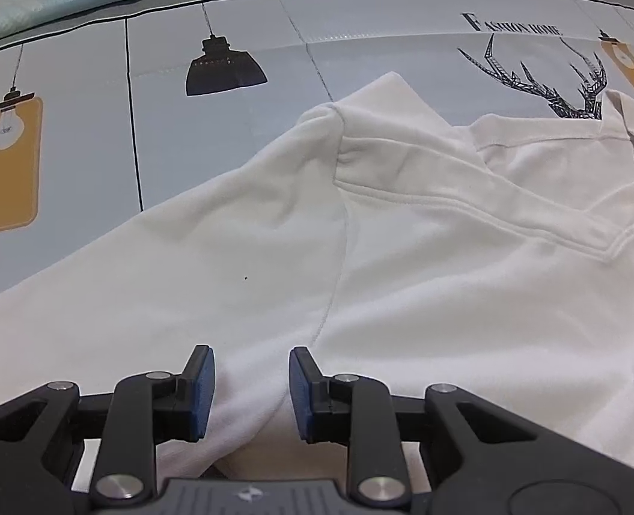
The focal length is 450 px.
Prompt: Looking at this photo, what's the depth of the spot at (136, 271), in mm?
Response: 221 millimeters

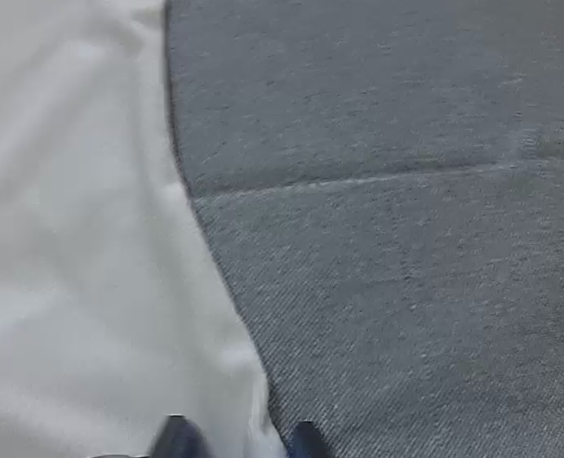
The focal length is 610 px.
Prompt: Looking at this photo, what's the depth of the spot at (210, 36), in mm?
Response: 235 millimeters

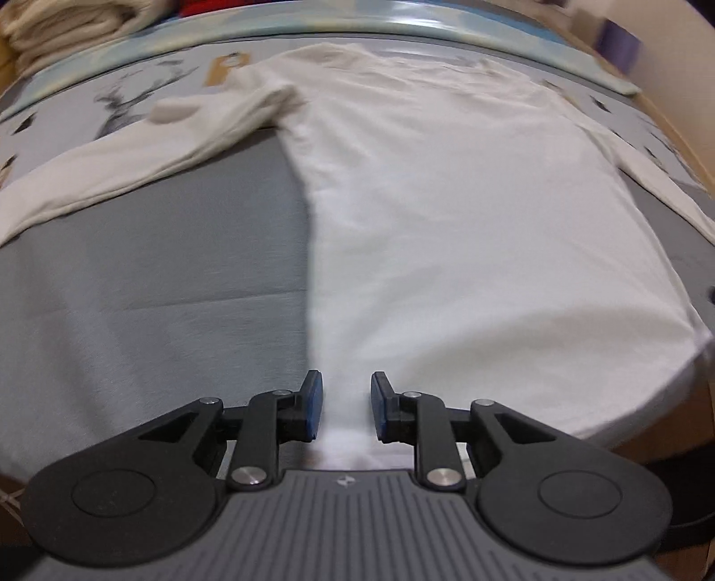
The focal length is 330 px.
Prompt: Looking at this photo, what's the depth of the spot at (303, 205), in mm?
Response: 265 millimeters

